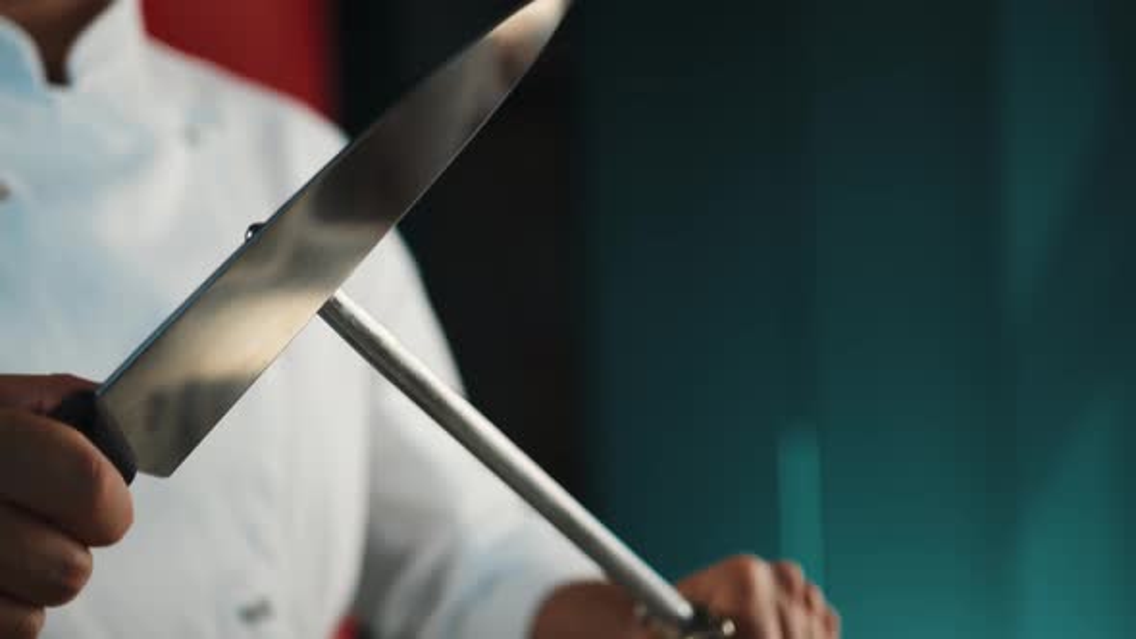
Question: Width across the metal rod shaft at (x=505, y=460), please. Use cm. Reply in plain English.
Answer: To fit around the metal rod shaft at (x=505, y=460), the fingers should spread 1.2 cm.

Question: Can you tell how far the black knife handle at (x=97, y=432) is from the camera (cm)? Reply in plain English.
Answer: The black knife handle at (x=97, y=432) appears at a camera distance of 65.9 cm.

